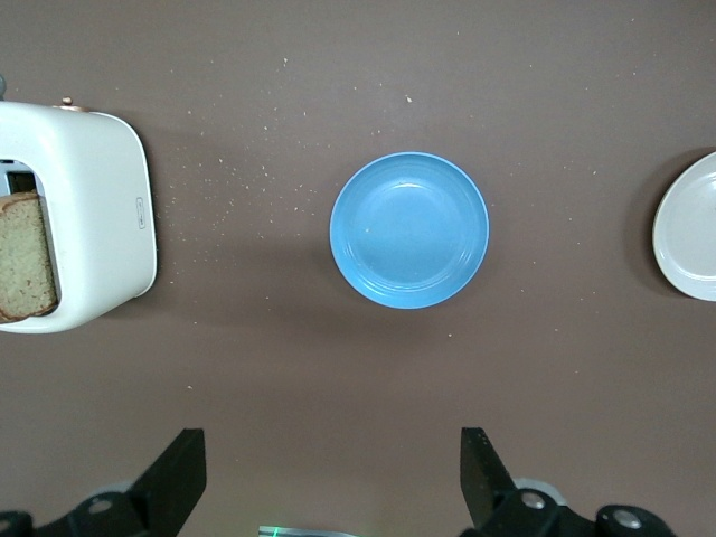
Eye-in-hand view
Operator: Picture the gripper moving 800 millimeters forward the way it points: would its fingertips end up short of the blue plate @ [408, 218]?
Robot: no
Operator: Gripper should close in on the blue plate @ [408, 218]. Down or up in the image?
Robot: up
Operator: Which horizontal direction in the frame leads the slice @ [28, 295] to the blue plate @ [408, 218]?
Robot: right
Operator: To narrow the gap to the slice @ [28, 295], which vertical direction should the gripper move in the picture?
Robot: up
